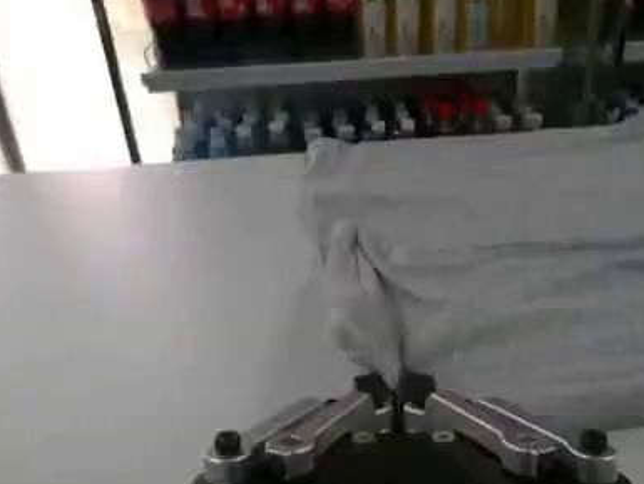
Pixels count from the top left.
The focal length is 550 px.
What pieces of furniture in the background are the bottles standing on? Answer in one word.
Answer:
Shelves
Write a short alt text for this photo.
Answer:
A robot gripper pinches the edge of a pale grey cloth on a white table, with shelves of bottles behind.
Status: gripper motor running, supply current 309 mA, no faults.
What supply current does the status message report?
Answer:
309 mA
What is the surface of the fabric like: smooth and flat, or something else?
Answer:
Wrinkled, with creases and folds
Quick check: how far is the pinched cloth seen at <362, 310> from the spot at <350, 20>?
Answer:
101.3cm
